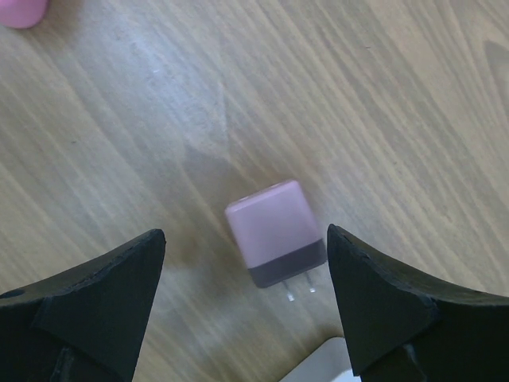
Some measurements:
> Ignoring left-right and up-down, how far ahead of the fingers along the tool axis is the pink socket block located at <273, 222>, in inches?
about 0.3 in
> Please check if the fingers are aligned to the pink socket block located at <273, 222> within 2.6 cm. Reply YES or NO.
YES
